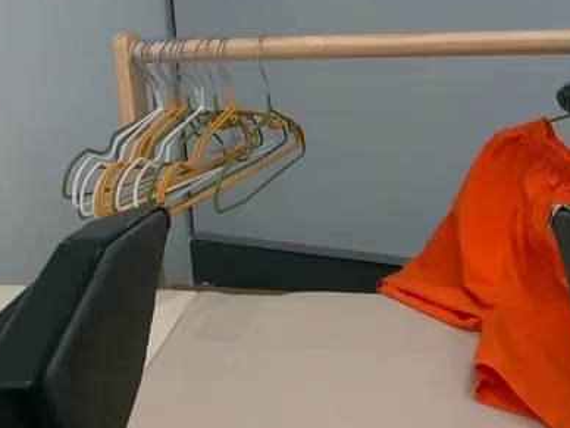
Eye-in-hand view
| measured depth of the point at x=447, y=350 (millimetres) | 594 |
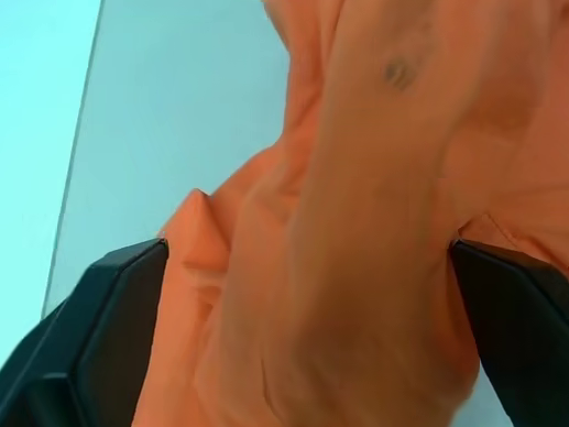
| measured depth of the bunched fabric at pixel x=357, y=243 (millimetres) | 91 |
